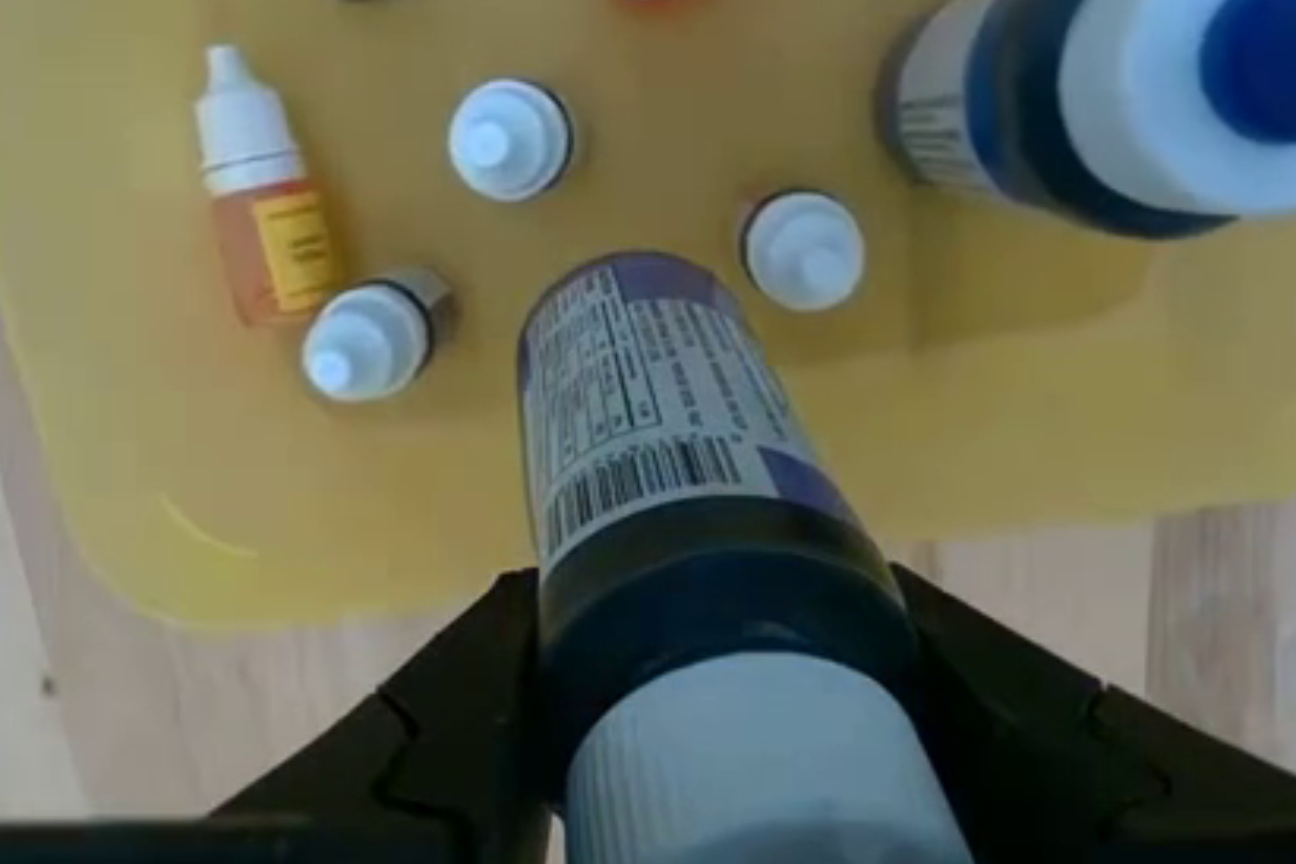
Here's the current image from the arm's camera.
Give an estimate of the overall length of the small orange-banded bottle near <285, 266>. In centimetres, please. 4.9 cm
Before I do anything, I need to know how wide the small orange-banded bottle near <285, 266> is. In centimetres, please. 1.7 cm
